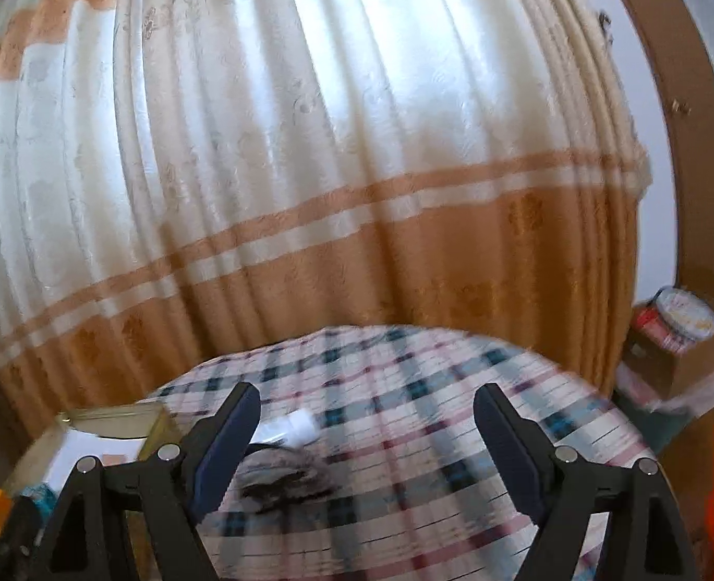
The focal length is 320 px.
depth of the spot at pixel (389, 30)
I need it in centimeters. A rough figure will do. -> 43 cm.
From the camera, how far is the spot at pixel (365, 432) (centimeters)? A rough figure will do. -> 25 cm.
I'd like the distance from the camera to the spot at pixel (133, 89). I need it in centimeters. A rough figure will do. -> 38 cm.
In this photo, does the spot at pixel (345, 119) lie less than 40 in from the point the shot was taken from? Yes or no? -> Yes.
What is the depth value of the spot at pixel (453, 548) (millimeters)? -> 131 mm.
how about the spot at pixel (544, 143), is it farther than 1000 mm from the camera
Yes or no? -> No.
